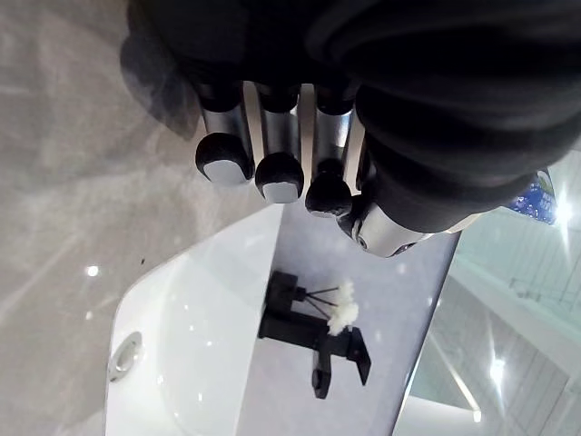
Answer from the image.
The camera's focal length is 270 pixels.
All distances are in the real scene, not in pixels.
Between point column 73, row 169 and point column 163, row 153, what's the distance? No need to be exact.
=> Approx. 3cm
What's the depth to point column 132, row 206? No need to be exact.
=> Approx. 9cm
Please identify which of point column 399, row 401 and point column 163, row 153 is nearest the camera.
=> Point column 163, row 153
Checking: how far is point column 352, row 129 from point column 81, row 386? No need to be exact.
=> Approx. 13cm
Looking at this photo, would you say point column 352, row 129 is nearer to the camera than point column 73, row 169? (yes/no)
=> No
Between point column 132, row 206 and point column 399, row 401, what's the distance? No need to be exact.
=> Approx. 61cm
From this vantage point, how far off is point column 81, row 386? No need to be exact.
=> Approx. 9cm
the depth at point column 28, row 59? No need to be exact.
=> Approx. 5cm
